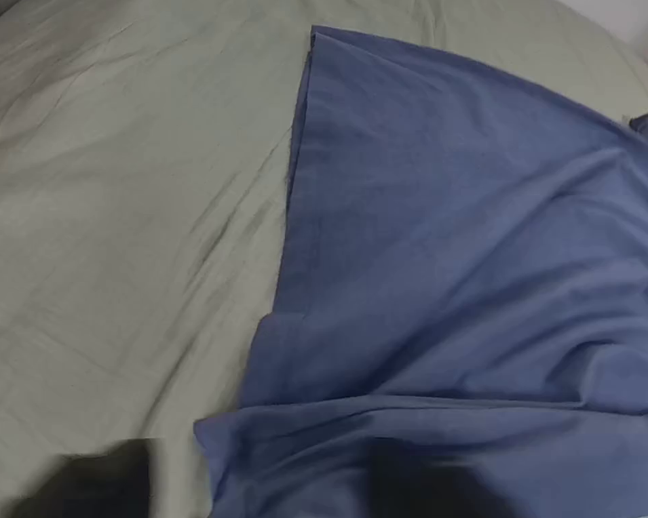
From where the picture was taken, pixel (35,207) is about 7.4 inches away.
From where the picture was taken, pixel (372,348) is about 7.5 inches away.
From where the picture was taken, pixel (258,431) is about 6.2 inches away.
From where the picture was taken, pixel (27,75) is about 9.9 inches away.
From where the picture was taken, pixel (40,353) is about 5.8 inches away.
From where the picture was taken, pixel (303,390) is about 6.8 inches away.
